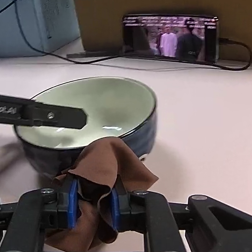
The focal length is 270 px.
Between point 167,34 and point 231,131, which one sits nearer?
point 231,131

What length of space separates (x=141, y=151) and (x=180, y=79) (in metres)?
0.205

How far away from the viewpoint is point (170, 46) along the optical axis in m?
0.416

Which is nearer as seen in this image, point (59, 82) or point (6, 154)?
point (6, 154)

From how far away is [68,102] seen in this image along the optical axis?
25.1 centimetres

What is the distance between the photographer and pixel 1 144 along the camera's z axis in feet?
0.872

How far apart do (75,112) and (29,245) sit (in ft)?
0.540

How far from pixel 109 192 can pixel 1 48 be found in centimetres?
56.8

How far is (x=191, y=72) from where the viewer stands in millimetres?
377

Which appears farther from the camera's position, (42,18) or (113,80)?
(42,18)

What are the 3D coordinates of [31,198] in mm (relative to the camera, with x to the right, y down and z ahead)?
(-32, 25, 86)

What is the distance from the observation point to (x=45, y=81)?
40.5cm

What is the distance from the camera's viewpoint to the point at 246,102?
0.294 m

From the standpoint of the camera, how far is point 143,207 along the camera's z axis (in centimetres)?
9.5

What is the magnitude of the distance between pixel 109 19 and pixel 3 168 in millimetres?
334

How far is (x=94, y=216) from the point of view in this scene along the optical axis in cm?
11.9

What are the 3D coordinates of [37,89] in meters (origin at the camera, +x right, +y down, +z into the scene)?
(-0.130, -0.054, 0.381)
